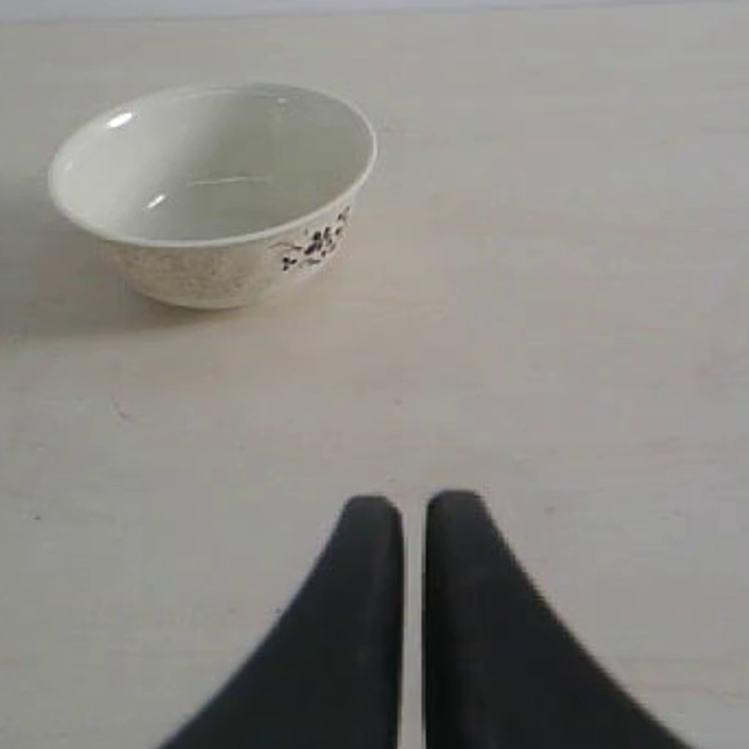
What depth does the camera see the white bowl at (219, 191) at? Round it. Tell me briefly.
Depth: 47 cm.

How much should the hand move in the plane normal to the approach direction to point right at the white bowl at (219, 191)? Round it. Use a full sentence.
Move the gripper 8 cm to the left and 5 cm down.

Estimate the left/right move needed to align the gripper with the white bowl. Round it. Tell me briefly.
8 cm to the left, roughly.

